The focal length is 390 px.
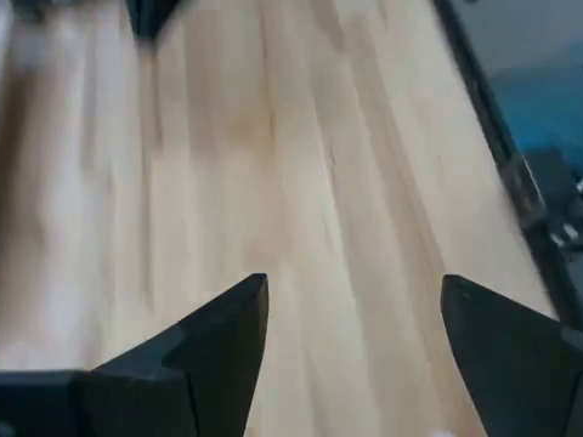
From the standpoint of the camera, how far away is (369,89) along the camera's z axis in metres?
0.406

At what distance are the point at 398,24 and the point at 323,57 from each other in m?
0.089

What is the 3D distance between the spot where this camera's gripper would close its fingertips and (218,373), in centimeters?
5.0

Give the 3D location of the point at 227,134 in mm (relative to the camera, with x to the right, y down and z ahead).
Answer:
(-68, -91, 431)

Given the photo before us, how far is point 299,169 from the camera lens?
0.395 m

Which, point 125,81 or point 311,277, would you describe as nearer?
point 311,277

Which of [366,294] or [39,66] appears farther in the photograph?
[39,66]

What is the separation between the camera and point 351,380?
0.313m

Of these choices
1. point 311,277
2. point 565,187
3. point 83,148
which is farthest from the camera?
point 83,148

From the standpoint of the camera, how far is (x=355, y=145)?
0.389 meters

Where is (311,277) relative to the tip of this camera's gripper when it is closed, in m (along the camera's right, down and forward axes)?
(0.000, 0.033, 0.244)

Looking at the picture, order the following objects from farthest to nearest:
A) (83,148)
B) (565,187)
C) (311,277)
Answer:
(83,148)
(311,277)
(565,187)

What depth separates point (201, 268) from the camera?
0.383 meters

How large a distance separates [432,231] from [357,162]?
9.9cm

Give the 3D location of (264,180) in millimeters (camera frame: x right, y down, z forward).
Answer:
(-27, -38, 400)

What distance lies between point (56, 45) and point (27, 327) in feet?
1.188

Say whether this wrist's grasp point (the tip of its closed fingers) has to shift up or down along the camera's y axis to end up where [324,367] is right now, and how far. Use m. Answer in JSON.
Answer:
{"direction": "down", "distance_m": 0.103}

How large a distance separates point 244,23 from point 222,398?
0.478 m

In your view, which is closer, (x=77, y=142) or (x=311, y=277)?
(x=311, y=277)

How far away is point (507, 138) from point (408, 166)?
93mm

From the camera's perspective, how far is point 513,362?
0.070 metres

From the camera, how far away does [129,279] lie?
0.397 meters

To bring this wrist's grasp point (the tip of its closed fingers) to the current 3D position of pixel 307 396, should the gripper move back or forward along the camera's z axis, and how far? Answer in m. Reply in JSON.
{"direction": "forward", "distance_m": 0.209}

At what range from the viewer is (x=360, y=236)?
35.4 cm

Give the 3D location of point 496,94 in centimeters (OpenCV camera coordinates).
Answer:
(20.5, -12.5, 37.9)

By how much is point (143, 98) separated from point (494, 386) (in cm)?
47.7

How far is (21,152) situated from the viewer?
485 millimetres
